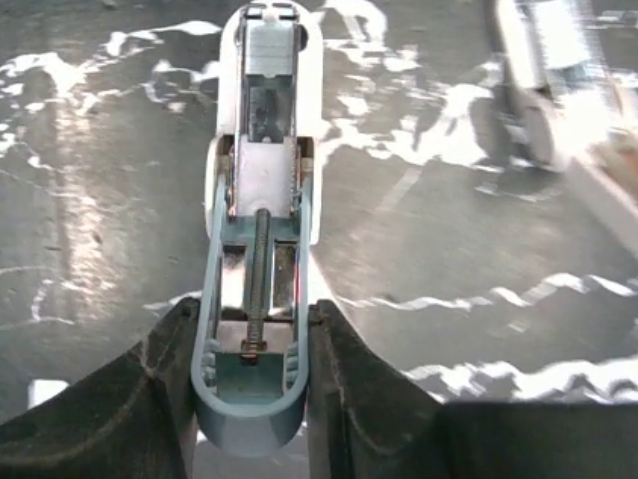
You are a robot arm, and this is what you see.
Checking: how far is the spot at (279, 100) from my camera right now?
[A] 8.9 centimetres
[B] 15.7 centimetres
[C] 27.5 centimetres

[B]

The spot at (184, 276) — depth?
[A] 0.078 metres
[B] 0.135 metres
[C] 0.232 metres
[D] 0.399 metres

[C]

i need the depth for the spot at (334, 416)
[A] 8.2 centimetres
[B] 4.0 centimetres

[A]

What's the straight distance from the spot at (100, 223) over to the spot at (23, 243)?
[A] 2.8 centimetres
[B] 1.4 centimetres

[A]

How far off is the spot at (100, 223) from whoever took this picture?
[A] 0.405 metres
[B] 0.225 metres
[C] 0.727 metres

[B]

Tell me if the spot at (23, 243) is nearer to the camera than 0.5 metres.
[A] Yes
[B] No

[A]

